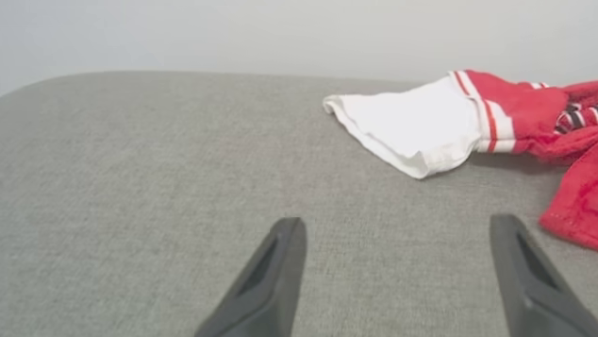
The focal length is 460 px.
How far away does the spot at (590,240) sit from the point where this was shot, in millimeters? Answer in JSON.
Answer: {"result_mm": 210}
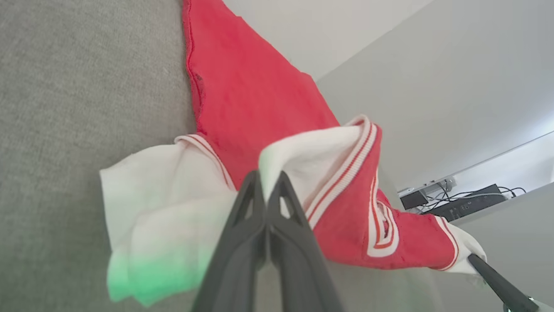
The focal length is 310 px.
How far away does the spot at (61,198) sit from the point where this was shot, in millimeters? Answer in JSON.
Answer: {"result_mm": 143}
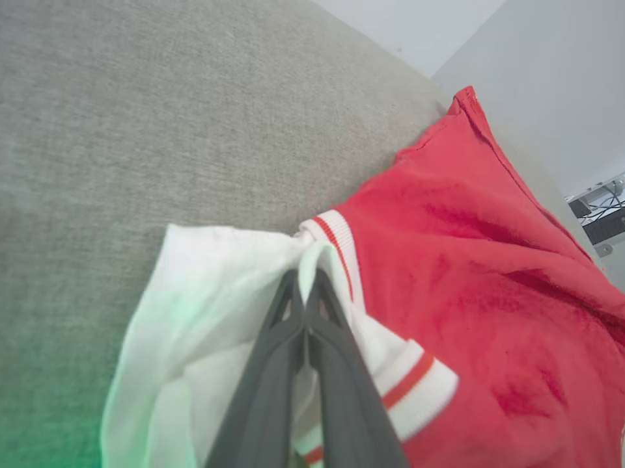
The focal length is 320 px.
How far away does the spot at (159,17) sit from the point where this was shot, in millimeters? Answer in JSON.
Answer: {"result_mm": 137}
